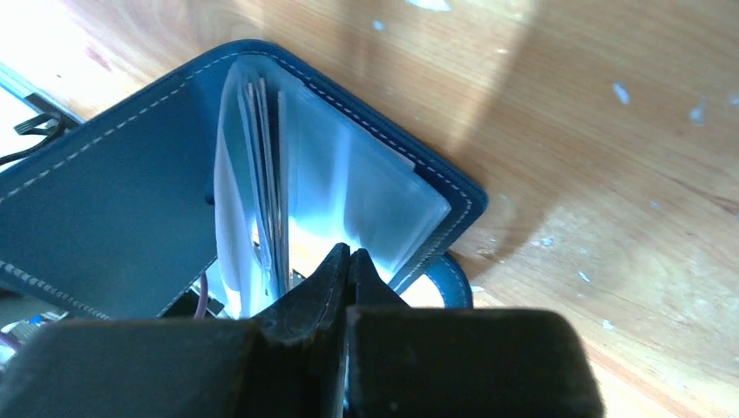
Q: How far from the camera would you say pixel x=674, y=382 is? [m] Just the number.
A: 0.108
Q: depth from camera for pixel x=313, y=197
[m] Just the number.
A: 0.138
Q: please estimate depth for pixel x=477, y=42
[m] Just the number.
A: 0.070
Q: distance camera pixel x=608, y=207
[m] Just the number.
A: 0.079
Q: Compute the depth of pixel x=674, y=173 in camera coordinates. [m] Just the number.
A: 0.066
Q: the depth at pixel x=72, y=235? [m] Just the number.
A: 0.102
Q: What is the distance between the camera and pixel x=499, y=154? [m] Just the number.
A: 0.086
